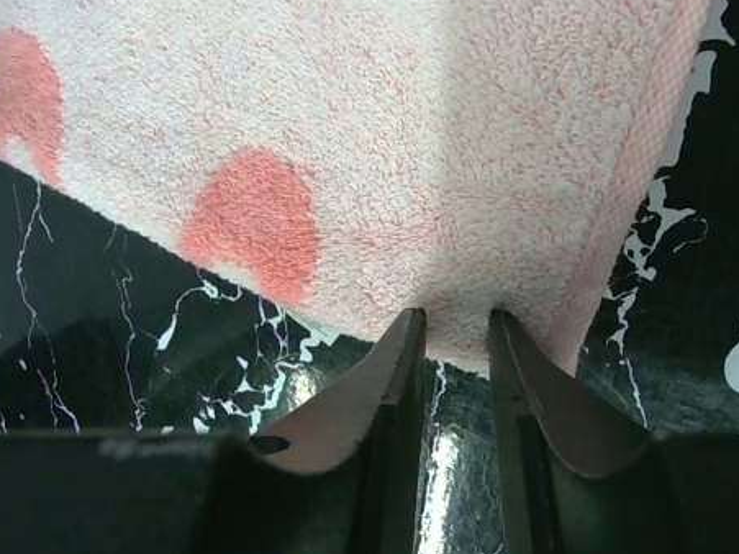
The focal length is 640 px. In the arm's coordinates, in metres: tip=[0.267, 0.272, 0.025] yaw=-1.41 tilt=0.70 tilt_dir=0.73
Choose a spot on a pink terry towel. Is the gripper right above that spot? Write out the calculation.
Pink terry towel: at (367, 76)
Where the gripper would land: (467, 316)
Offset right in the image: about -0.020 m
Offset up in the image: about 0.056 m
Image right, in the arm's axes = (cos(yaw), sin(yaw)) = (cos(-1.41), sin(-1.41)) = (0.160, -0.987)
Image up, in the arm's axes = (-sin(yaw), cos(yaw)) = (0.987, 0.160)
Move = offset right * image right + offset up * image up = -0.020 * (0.160, -0.987) + 0.056 * (0.987, 0.160) = (0.052, 0.029) m
Goal = tip + move = (0.267, 0.272) + (0.052, 0.029) = (0.319, 0.301) m
Distance to move = sqrt(0.052^2 + 0.029^2) = 0.060 m
Lined up (within 0.02 m)? 0.060 >= 0.02, so no
